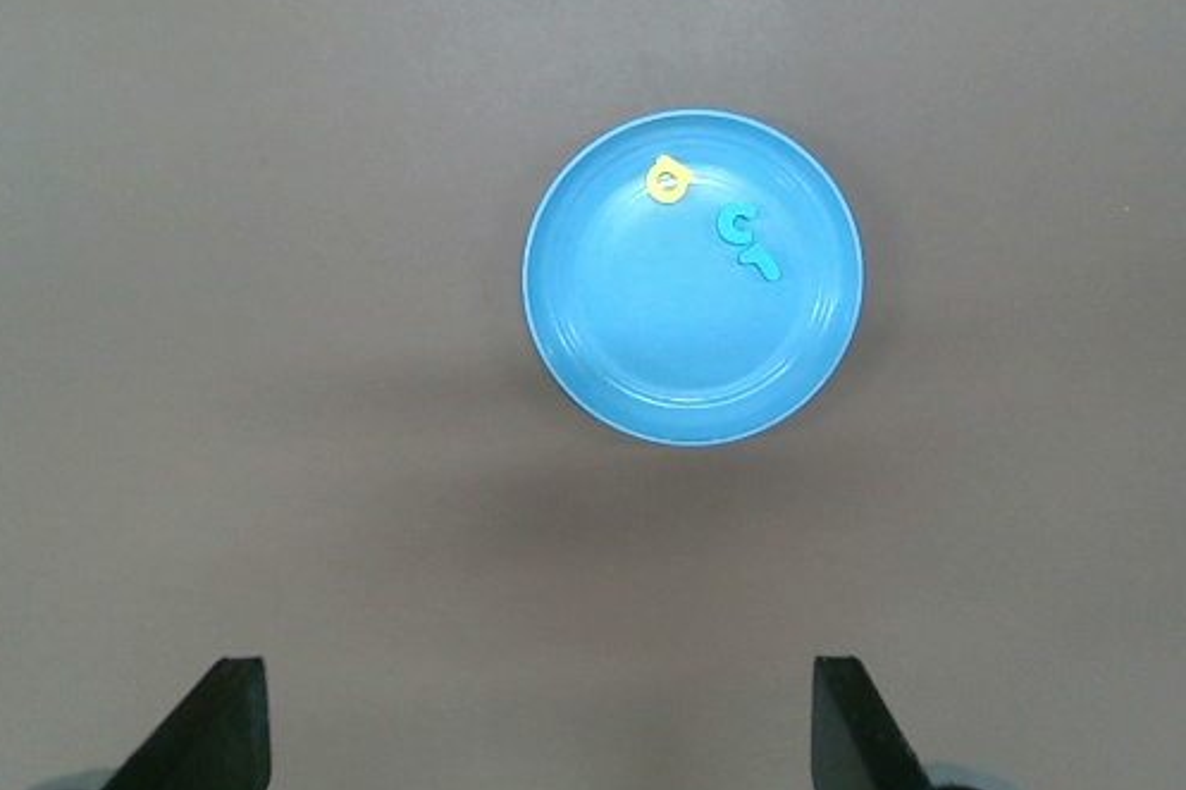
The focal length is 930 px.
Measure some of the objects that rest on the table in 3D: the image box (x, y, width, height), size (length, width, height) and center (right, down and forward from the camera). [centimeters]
- blue plate: [523, 110, 341, 336], [19.3, 19.1, 2.1], [5.9, -6.8, 54.9] cm

